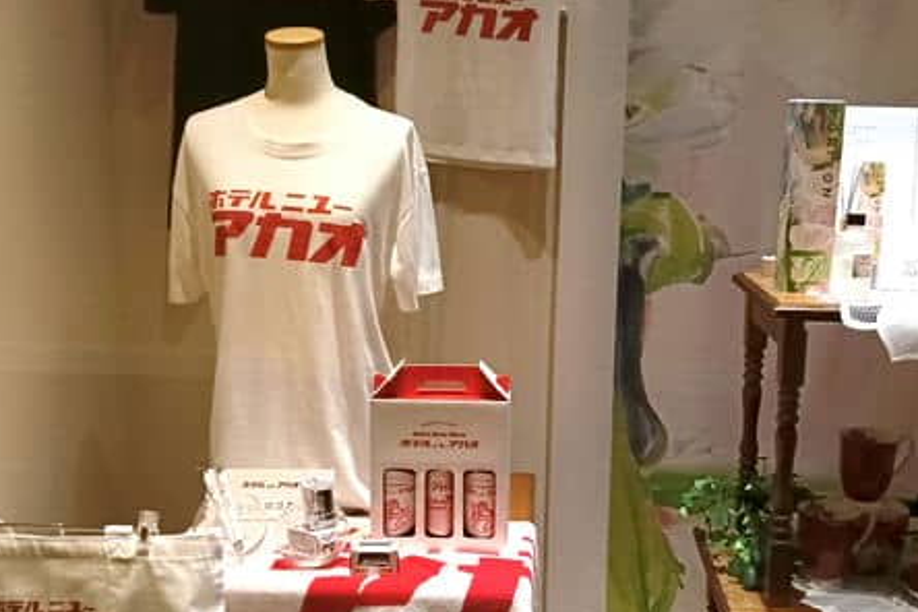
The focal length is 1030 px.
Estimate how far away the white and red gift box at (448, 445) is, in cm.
155.0
